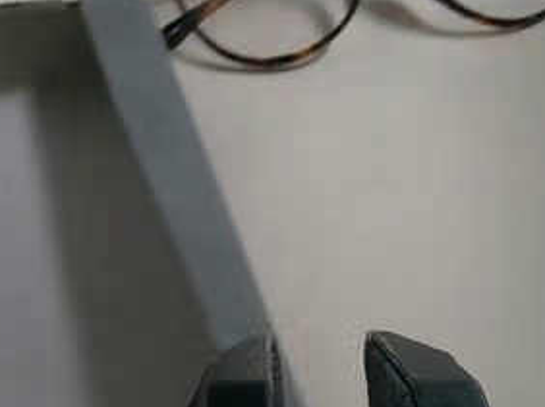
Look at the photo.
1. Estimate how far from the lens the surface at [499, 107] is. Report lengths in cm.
19.6
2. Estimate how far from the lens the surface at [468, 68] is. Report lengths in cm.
20.5
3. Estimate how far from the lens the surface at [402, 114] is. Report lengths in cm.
19.4
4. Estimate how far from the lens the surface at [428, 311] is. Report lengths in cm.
15.4
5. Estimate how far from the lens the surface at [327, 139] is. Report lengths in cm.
18.9
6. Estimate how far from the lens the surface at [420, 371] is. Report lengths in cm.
8.2
